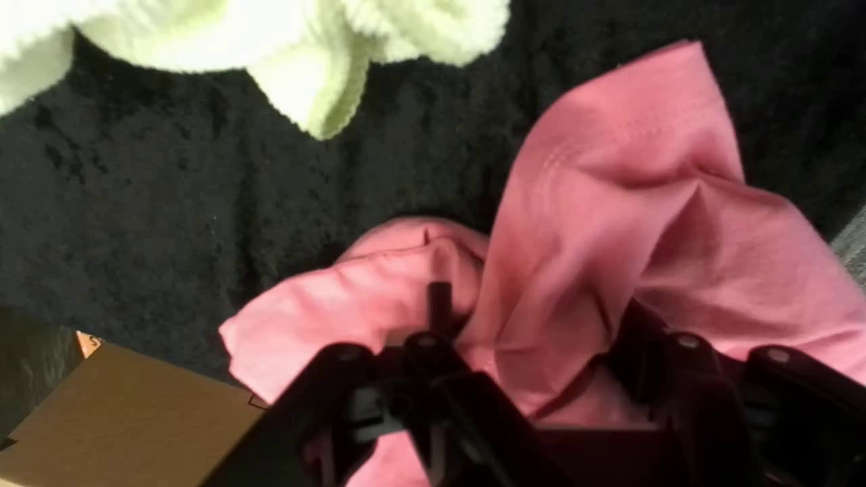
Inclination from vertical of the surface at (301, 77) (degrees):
58°
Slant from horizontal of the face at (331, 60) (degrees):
45°
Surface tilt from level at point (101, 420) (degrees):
87°
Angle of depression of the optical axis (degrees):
57°
